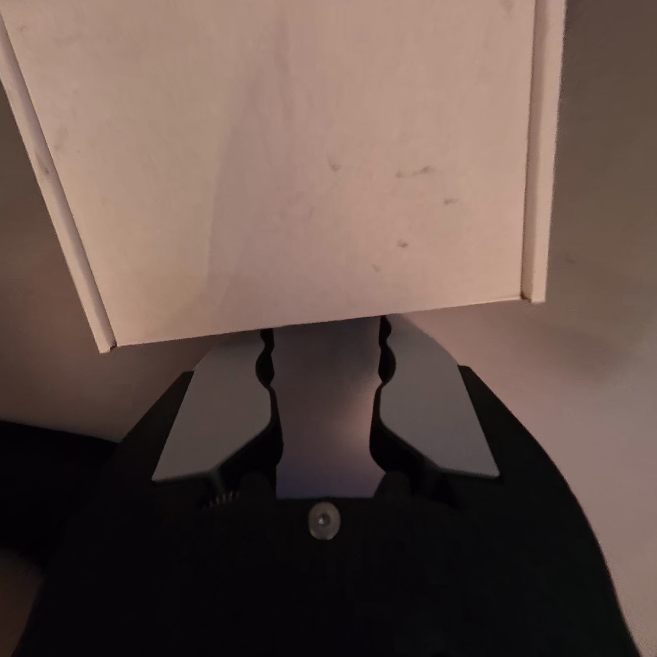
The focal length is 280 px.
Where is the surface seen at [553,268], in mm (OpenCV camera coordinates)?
(115, -31, 141)

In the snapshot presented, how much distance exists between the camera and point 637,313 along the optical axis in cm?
14.6

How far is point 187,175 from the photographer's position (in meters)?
0.085

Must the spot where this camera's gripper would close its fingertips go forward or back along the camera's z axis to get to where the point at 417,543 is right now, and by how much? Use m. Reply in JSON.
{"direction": "back", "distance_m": 0.098}

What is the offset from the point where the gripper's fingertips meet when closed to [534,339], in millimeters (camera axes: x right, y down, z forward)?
(115, 13, 6)

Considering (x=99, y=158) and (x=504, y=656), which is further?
(x=99, y=158)

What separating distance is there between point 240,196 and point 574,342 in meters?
0.182

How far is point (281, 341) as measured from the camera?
6.16 inches

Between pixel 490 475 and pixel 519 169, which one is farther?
pixel 519 169

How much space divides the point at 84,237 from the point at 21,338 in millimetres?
125

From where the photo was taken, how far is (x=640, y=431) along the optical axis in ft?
0.537

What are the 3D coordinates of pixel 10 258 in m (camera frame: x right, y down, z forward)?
(-0.170, -0.037, 0.147)

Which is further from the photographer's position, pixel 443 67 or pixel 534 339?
pixel 534 339

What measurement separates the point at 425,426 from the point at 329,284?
5.1cm

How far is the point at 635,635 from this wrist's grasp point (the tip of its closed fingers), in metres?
0.342

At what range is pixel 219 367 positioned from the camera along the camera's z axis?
0.303 feet

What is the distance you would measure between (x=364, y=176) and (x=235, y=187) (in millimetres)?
40

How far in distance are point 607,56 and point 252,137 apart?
157 mm

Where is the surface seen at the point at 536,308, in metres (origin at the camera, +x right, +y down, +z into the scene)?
(0.111, -0.011, 0.147)

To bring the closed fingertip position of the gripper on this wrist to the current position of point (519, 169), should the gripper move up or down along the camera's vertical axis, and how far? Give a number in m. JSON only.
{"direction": "up", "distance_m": 0.040}

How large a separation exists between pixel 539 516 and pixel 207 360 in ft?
0.318

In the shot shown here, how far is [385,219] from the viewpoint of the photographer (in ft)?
0.282

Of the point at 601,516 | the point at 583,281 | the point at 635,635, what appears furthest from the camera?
the point at 635,635

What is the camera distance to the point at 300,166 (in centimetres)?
8.3

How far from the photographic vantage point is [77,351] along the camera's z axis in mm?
161

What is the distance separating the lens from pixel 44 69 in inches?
3.07

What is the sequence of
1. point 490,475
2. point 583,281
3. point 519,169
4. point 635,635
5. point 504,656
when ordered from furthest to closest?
point 635,635
point 583,281
point 519,169
point 490,475
point 504,656
